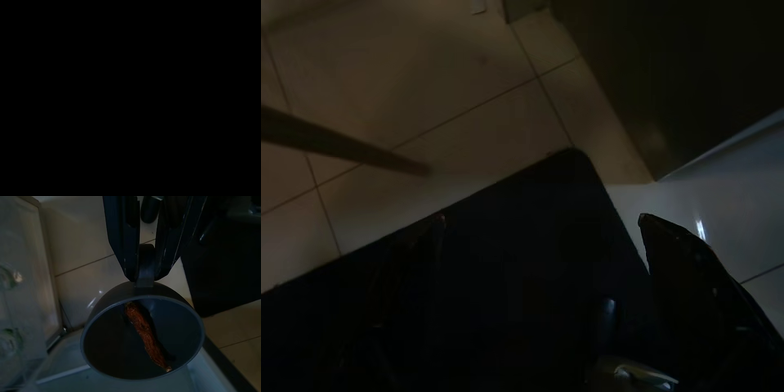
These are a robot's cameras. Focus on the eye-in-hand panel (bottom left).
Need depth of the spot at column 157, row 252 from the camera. ~3.3 inches
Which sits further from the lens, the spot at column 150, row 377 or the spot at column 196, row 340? the spot at column 150, row 377
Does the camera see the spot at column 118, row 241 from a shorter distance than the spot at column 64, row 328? yes
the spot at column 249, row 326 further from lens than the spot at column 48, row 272 yes
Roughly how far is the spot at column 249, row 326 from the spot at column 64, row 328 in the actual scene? ~36.7 inches
